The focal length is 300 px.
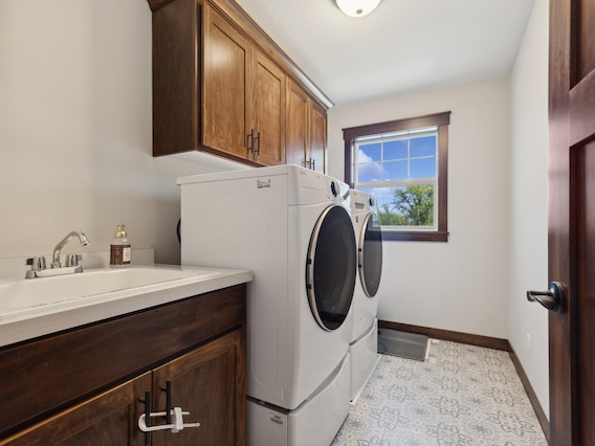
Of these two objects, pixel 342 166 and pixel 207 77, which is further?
pixel 342 166

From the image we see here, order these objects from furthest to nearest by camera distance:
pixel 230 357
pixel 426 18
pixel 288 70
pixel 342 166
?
pixel 342 166 > pixel 288 70 > pixel 426 18 > pixel 230 357

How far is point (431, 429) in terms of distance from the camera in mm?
1578

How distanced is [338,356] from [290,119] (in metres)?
1.65

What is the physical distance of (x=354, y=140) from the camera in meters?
3.32

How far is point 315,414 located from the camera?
4.13 feet

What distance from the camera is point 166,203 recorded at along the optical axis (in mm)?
1706

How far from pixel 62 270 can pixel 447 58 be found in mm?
2815

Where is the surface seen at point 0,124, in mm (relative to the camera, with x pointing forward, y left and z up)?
(1057, 1079, 359)

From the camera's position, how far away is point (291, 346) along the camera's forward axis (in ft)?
3.65

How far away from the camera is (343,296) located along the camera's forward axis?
4.93ft

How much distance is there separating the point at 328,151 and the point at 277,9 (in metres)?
1.77

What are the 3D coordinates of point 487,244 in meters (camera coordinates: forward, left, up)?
(2.69, -1.69, -0.19)

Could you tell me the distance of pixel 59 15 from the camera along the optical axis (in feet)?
4.01

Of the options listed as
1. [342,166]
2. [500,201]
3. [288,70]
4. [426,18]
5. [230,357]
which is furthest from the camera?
[342,166]

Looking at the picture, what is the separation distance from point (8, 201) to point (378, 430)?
1958mm

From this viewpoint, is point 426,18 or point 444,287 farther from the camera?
point 444,287

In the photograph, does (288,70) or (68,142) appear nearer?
(68,142)

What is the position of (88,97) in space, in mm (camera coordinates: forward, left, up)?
(1327, 947, 567)

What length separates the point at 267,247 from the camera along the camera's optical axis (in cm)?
117

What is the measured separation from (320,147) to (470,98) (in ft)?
4.76

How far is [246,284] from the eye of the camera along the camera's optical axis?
119 centimetres

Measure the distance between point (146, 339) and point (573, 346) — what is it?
975 mm
